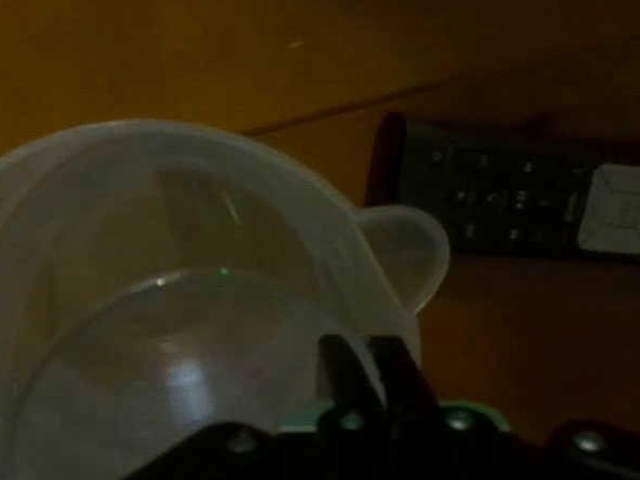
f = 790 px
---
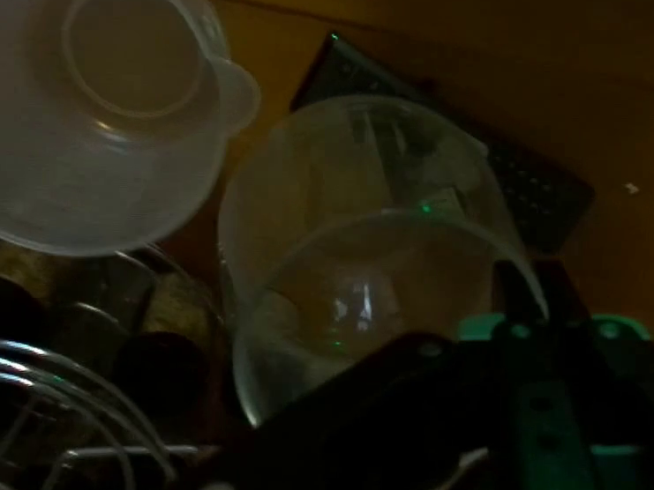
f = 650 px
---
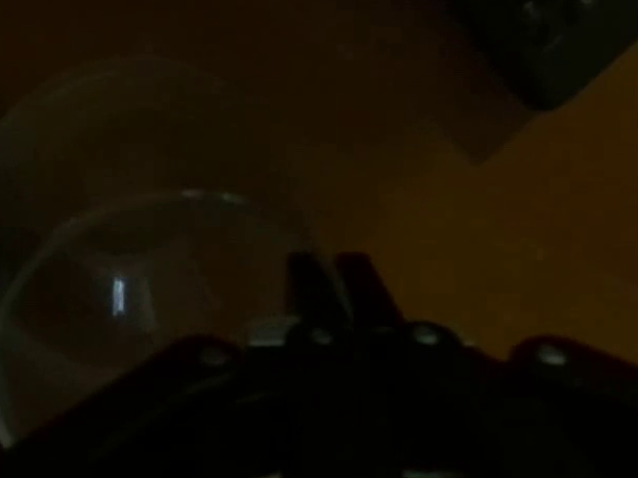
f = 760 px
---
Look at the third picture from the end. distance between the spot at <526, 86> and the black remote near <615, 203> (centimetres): 6
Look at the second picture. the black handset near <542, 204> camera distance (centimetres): 38
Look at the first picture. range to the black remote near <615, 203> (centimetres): 31
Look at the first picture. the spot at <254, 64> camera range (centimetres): 30
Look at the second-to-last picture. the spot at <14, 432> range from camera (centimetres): 30
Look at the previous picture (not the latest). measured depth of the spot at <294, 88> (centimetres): 38
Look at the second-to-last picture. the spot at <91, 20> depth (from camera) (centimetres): 36
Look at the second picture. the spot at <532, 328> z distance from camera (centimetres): 13
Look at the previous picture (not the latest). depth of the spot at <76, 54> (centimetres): 37
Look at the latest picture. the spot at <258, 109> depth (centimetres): 24
